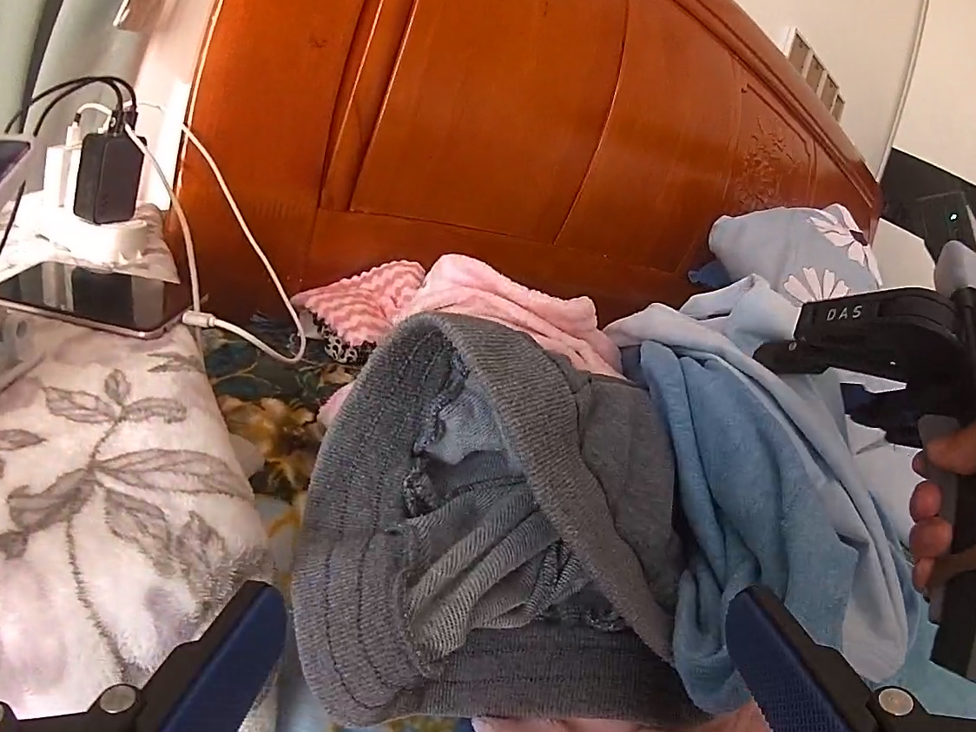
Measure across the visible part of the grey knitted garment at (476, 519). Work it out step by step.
Real size ≈ 14.3 cm
Opposite edges: (304, 520), (671, 519)
Size in pixels = √((671 - 304)² + (520 - 519)²) = 367 px
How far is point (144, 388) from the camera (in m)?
0.190
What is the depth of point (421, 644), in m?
0.144
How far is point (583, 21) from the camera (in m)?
0.452
